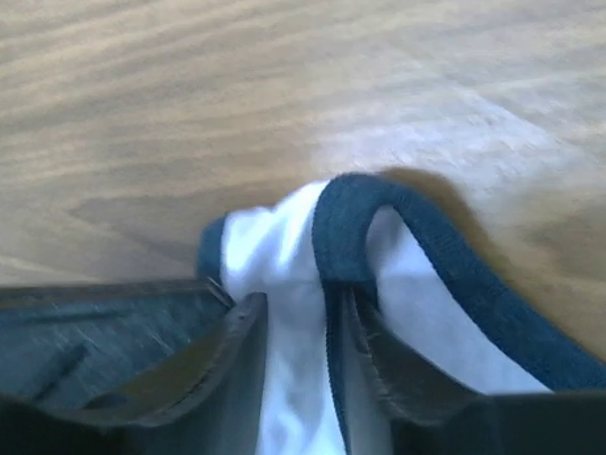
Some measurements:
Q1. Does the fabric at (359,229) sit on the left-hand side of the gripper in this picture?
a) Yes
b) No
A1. b

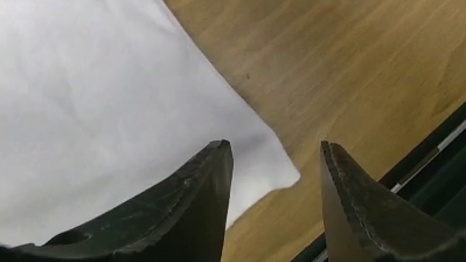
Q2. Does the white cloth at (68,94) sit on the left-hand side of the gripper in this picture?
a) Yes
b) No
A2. a

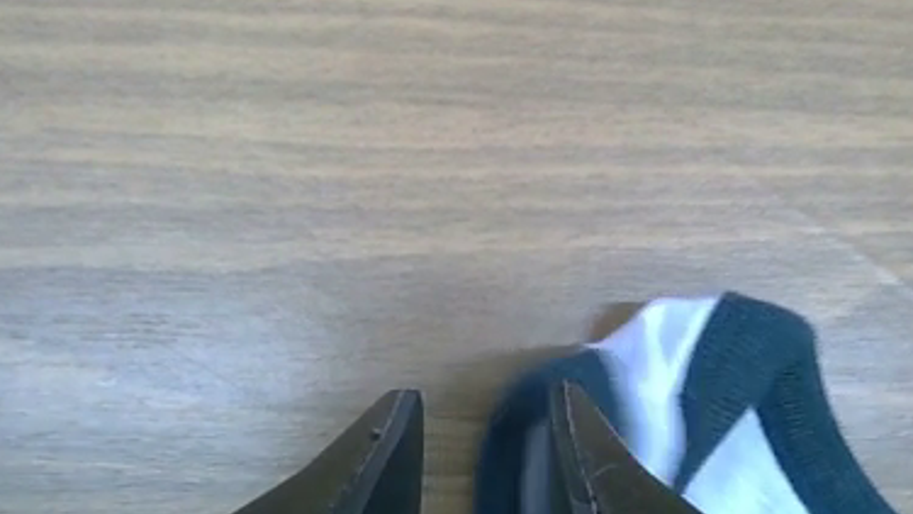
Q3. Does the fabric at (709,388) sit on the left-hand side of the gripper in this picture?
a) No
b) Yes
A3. a

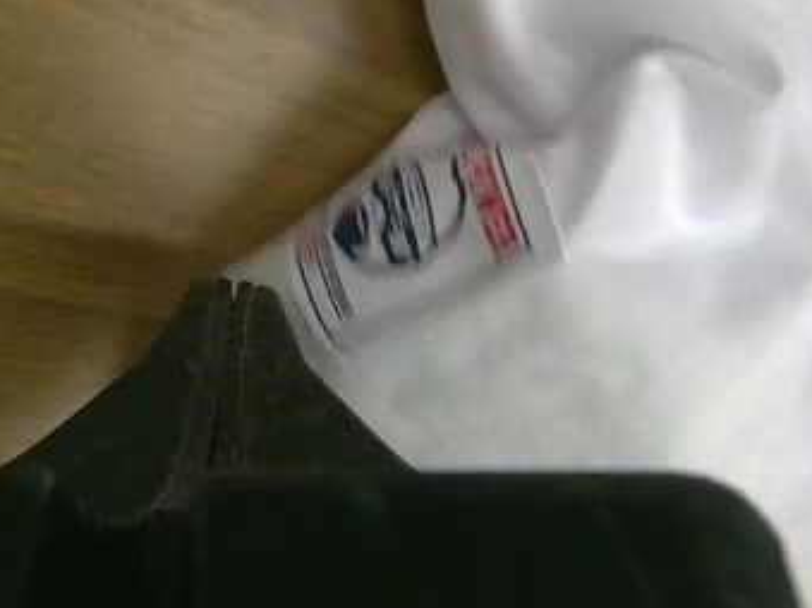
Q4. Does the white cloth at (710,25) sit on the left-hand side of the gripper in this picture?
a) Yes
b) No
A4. b

